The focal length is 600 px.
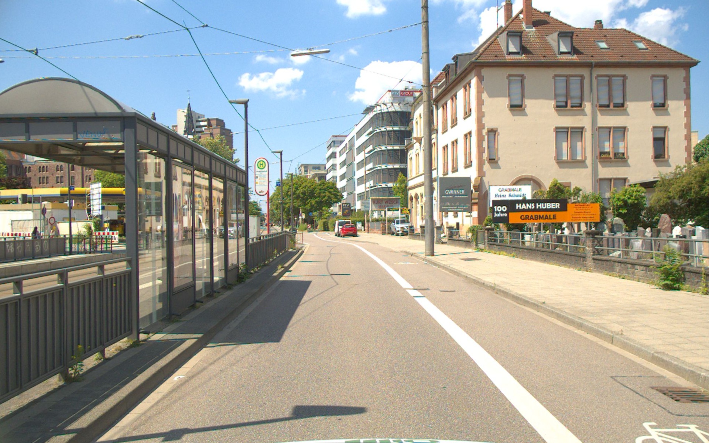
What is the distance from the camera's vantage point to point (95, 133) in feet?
23.1

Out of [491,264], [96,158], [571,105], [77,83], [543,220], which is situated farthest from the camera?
[571,105]

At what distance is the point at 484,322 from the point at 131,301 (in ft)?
16.7

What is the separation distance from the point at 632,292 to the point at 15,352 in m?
10.4

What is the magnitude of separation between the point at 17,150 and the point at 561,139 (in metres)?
37.3

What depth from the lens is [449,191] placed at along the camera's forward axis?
130 feet

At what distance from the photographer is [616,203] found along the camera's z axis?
90.7ft

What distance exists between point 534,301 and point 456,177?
29.0 meters

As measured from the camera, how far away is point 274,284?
588 inches

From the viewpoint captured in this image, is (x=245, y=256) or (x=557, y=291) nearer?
(x=557, y=291)

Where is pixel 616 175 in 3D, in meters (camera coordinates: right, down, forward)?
(17.36, -2.72, 40.41)

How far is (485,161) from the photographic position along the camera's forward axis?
130 feet

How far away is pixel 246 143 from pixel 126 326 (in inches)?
413

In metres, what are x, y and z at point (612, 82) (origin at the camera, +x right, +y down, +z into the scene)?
(17.11, -8.76, 40.46)

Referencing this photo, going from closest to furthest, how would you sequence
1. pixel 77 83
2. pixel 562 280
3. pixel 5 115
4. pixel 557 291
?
pixel 5 115 < pixel 77 83 < pixel 557 291 < pixel 562 280

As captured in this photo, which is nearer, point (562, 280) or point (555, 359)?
point (555, 359)

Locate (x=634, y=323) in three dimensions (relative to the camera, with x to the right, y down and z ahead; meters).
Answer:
(3.90, 1.43, 8.49)

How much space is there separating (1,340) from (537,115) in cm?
3915

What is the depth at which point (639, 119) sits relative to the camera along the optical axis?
40504 mm

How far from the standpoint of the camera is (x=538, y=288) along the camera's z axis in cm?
1270

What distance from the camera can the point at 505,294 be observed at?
12.9 metres

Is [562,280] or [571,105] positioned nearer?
[562,280]

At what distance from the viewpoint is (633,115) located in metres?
40.5
